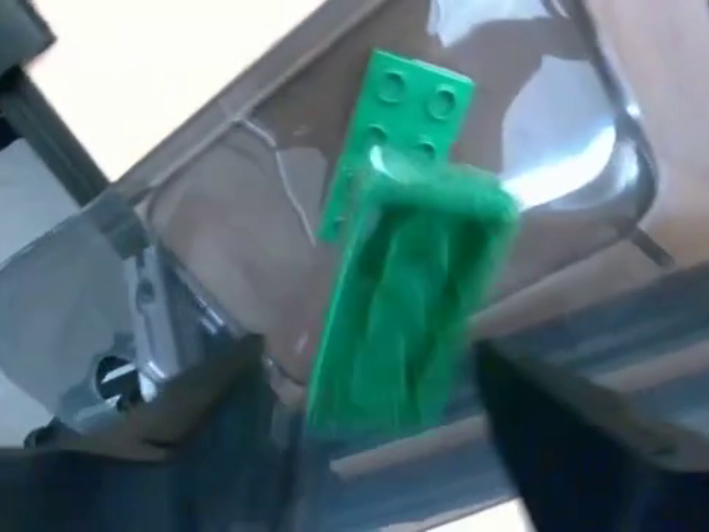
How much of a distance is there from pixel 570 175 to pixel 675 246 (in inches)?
2.07

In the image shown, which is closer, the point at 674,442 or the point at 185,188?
the point at 674,442

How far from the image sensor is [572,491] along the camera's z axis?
0.240ft

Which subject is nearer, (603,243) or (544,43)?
(544,43)

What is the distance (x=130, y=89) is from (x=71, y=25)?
0.089 ft

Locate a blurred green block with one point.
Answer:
[411, 296]

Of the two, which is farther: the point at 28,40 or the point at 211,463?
the point at 28,40

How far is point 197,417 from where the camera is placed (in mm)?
64

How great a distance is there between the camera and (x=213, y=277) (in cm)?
20.6

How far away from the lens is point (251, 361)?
0.087 metres

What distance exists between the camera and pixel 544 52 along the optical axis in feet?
0.521

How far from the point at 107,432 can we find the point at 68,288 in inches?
4.17

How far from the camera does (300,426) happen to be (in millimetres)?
231

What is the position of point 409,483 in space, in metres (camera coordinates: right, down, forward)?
(0.026, 0.103, 0.225)

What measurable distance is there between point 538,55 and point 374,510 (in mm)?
202

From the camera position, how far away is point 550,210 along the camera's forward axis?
185 millimetres

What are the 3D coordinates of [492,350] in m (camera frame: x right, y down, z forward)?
(0.029, 0.018, 0.100)

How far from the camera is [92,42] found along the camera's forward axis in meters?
0.162
